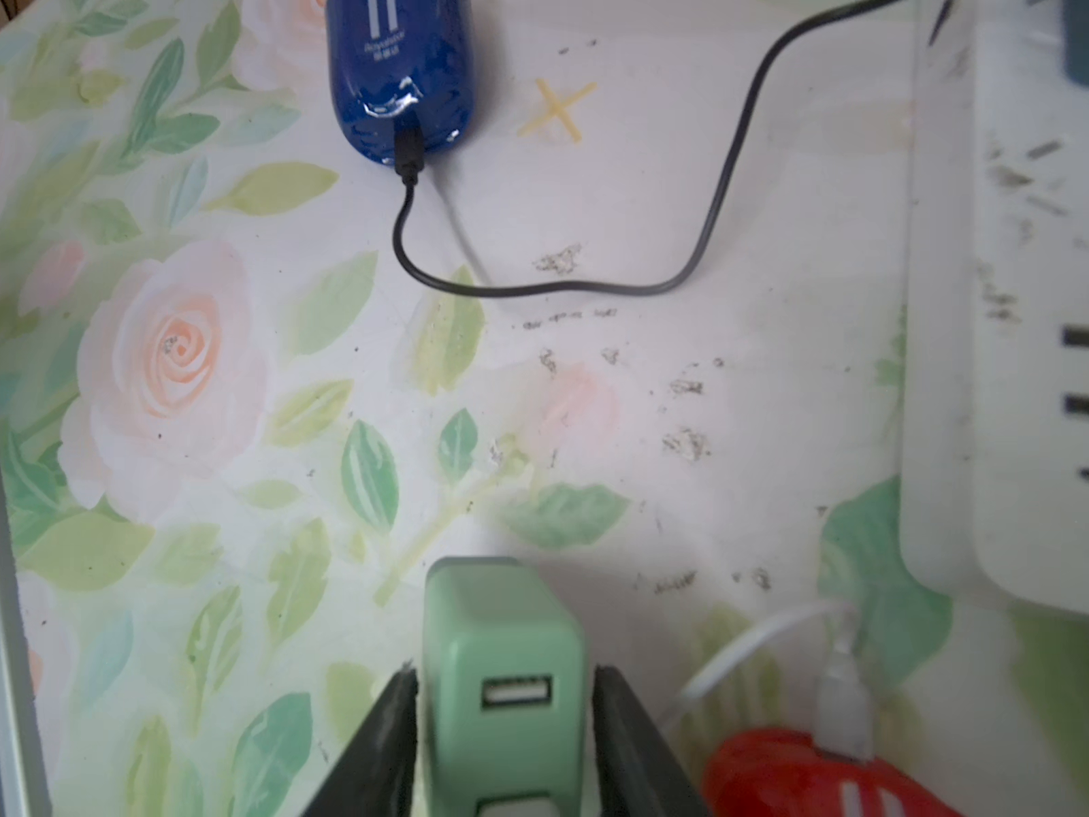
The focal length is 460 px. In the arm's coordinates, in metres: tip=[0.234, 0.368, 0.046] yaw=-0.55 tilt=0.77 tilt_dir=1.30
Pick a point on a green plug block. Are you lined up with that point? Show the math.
Green plug block: pixel (500, 699)
Where the gripper would land if lowered vertically: (507, 689)
Offset right in the picture ≈ 0.004 m
Offset up in the picture ≈ 0.003 m
Picture right, in the arm's axes = (cos(yaw), sin(yaw)) = (cos(-0.55), sin(-0.55)) = (0.853, -0.523)
Picture up, in the arm's axes = (-sin(yaw), cos(yaw)) = (0.523, 0.853)
Move = offset right * picture right + offset up * picture up = 0.004 * (0.853, -0.523) + 0.003 * (0.523, 0.853) = (0.005, 0.000) m
New position = tip + move = (0.234, 0.368) + (0.005, 0.000) = (0.239, 0.368) m
Distance to move = sqrt(0.005^2 + 0.000^2) = 0.005 m
Lined up (within 0.02 m)? 0.005 < 0.02, so yes
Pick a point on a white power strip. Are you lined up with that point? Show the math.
White power strip: pixel (1036, 423)
Where the gripper would land if lowered vertically: (507, 689)
Offset right in the picture ≈ 0.107 m
Offset up in the picture ≈ 0.051 m
Picture right, in the arm's axes = (cos(yaw), sin(yaw)) = (cos(-0.55), sin(-0.55)) = (0.853, -0.523)
Picture up, in the arm's axes = (-sin(yaw), cos(yaw)) = (0.523, 0.853)
Move = offset right * picture right + offset up * picture up = 0.107 * (0.853, -0.523) + 0.051 * (0.523, 0.853) = (0.118, -0.012) m
New position = tip + move = (0.234, 0.368) + (0.118, -0.012) = (0.352, 0.356) m
Distance to move = sqrt(0.118^2 + (-0.012)^2) = 0.119 m
Lined up (within 0.02 m)? 0.119 >= 0.02, so no
